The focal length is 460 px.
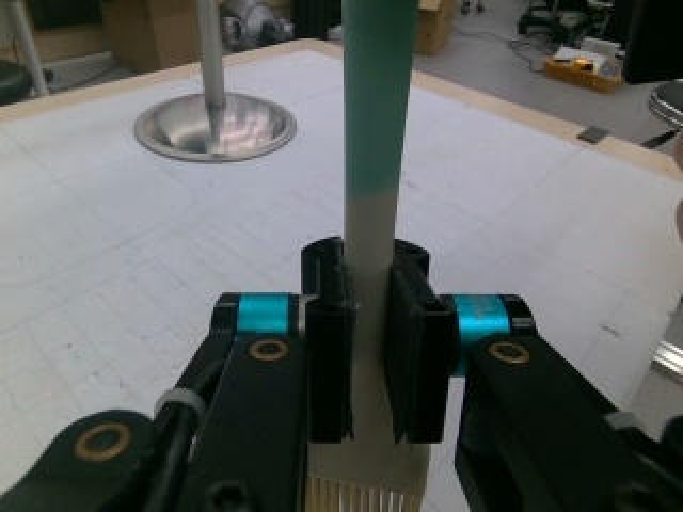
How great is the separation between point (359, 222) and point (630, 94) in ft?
9.804

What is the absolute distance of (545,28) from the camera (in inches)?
130.19

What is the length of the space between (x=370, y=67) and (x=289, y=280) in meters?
0.210

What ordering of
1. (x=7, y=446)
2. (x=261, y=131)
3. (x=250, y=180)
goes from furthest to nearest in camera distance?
(x=261, y=131)
(x=250, y=180)
(x=7, y=446)

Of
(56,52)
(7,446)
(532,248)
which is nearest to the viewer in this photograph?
(7,446)

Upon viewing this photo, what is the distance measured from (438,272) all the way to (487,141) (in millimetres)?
211

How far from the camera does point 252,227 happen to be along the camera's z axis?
12.35 inches

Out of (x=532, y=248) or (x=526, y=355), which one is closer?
(x=526, y=355)

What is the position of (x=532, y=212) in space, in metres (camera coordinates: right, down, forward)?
(0.145, -0.033, 0.361)

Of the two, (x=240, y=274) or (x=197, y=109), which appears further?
(x=197, y=109)

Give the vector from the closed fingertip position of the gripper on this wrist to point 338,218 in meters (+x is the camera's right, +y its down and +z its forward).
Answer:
(-0.006, -0.034, 0.216)

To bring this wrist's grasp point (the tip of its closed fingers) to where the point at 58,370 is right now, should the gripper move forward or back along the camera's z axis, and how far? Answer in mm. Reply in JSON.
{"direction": "forward", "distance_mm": 100}

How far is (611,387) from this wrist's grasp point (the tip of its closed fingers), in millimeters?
191

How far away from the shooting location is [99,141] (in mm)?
388

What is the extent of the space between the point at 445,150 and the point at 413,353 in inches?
14.90

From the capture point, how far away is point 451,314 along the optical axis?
7.7cm

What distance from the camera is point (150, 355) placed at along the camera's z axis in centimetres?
22.6

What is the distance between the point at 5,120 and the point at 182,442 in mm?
475

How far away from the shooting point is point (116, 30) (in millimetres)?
2217

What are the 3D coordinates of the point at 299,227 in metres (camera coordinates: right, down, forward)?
(-0.029, -0.020, 0.318)

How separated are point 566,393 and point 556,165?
16.12 inches

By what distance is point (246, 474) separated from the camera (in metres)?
0.049

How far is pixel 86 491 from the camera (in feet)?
0.154

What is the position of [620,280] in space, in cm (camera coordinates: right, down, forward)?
(17.8, 1.6, 30.5)

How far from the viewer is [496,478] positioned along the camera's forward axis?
2.84 inches

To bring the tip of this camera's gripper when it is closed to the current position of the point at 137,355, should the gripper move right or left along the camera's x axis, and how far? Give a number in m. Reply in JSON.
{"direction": "left", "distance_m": 0.105}

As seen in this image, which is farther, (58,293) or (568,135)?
(568,135)
